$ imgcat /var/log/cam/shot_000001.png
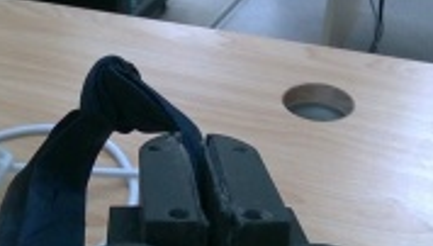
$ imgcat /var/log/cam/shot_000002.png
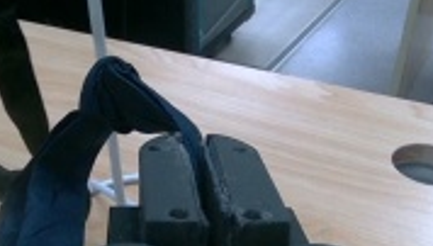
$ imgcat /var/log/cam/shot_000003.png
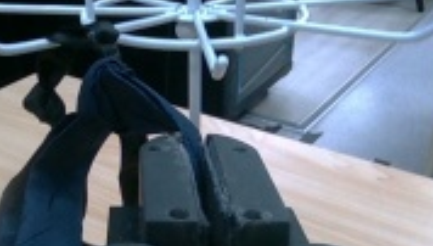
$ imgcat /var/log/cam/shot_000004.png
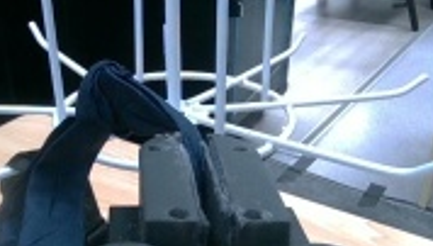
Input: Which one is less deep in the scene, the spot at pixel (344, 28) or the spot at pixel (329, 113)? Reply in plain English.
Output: Pretty sure it's the spot at pixel (329, 113).
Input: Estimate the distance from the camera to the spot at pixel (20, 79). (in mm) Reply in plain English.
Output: Roughly 1478 mm.
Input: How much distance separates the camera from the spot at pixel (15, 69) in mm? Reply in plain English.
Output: The spot at pixel (15, 69) sits about 1458 mm away.
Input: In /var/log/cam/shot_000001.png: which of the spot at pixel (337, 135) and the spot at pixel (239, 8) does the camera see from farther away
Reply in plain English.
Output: The spot at pixel (239, 8), I'd say.
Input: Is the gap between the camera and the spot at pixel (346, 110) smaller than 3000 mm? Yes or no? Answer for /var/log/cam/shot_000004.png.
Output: yes
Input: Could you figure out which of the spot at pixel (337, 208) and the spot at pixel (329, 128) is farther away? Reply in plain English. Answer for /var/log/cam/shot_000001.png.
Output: I think the spot at pixel (329, 128).
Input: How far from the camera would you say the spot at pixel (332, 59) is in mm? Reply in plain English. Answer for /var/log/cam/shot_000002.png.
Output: It's about 1993 mm away.
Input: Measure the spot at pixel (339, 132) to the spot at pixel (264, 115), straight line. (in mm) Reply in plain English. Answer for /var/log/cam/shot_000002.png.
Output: 62 mm
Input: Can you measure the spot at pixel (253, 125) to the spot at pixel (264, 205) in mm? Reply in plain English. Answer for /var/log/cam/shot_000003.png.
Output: I'd say 1868 mm.
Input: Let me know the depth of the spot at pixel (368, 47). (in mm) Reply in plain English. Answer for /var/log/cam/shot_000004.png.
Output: I'd say 2915 mm.
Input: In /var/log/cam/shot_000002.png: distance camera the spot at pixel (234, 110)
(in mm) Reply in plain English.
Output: Maybe 456 mm.
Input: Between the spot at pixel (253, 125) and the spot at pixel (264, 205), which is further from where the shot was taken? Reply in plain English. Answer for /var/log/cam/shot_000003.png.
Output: The spot at pixel (253, 125) is farther.
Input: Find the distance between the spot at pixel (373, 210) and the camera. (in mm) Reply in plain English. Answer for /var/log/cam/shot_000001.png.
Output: It's about 302 mm away.
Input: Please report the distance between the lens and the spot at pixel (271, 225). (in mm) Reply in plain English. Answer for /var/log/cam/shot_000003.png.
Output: I'd estimate 77 mm.
